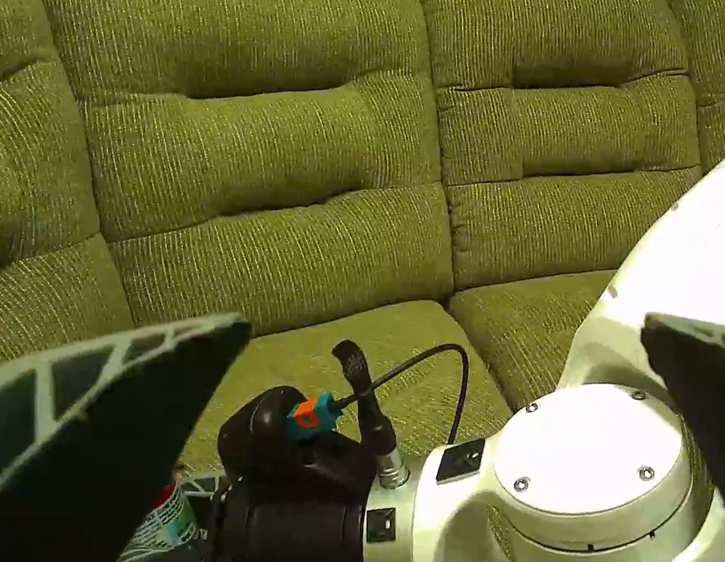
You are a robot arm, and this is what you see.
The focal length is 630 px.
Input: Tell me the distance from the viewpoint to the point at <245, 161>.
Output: 104 centimeters
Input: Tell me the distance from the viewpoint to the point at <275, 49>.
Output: 107 centimeters
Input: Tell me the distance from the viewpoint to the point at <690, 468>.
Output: 22 centimeters
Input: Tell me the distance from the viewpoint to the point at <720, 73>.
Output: 124 centimeters
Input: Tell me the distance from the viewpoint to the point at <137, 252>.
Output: 97 centimeters
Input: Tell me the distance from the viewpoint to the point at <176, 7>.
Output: 97 centimeters
